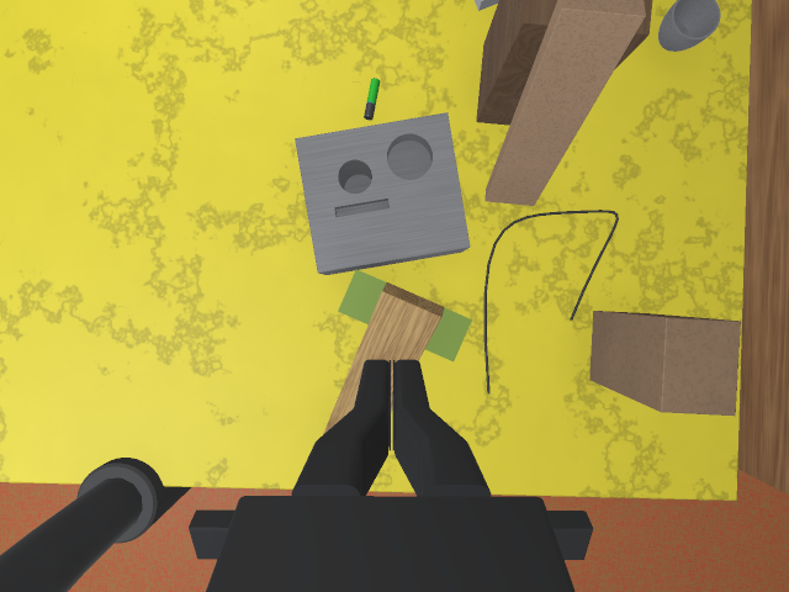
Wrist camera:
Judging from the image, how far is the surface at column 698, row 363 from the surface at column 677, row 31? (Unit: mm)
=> Roughly 350mm.
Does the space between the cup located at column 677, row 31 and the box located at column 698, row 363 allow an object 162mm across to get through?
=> Yes.
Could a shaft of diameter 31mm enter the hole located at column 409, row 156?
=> Yes.
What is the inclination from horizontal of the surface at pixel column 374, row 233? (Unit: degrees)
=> Roughly 0°.
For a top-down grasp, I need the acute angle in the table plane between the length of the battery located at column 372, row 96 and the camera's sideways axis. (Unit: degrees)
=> Roughly 79°.
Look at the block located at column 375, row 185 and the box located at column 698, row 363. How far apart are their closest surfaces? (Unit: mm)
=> Roughly 164mm.
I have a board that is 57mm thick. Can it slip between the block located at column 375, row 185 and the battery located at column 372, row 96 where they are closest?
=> No.
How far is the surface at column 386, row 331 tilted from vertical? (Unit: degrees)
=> Roughly 56°.
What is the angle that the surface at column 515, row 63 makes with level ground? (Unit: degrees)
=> Roughly 90°.
